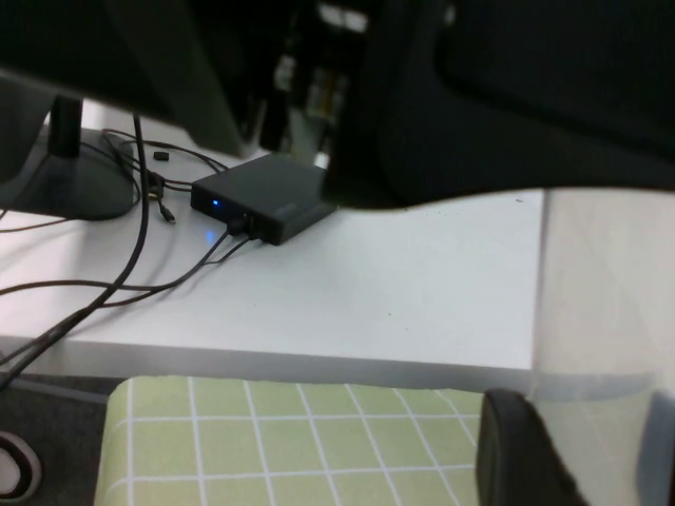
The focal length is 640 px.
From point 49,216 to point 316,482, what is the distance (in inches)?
14.53

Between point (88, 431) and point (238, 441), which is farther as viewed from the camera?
point (88, 431)

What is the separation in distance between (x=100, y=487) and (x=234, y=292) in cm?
21.9

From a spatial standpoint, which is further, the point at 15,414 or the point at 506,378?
the point at 15,414

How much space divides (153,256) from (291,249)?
14.0 centimetres

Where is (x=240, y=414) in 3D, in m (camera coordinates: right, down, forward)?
(-0.059, 0.103, 0.427)

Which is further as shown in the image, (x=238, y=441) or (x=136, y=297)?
(x=136, y=297)

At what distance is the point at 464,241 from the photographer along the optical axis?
77.1 cm

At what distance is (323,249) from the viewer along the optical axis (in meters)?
0.664

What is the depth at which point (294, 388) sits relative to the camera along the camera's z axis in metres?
0.464

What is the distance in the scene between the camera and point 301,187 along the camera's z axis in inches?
28.72

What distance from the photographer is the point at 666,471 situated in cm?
10.7

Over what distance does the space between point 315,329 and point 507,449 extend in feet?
1.456

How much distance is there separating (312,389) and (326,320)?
0.090m

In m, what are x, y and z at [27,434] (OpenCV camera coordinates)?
(-0.592, 0.342, 1.264)

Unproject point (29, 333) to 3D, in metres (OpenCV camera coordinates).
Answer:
(-0.209, 0.050, 0.447)

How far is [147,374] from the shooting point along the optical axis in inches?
18.64

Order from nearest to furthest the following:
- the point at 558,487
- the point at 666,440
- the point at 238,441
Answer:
the point at 558,487 < the point at 666,440 < the point at 238,441

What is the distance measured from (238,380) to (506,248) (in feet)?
1.462

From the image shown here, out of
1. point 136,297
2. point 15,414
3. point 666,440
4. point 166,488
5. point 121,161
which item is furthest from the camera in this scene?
point 15,414

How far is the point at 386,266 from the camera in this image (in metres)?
0.664

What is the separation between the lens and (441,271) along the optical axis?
68.5 centimetres

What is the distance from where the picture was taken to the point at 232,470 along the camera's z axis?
38.5 centimetres
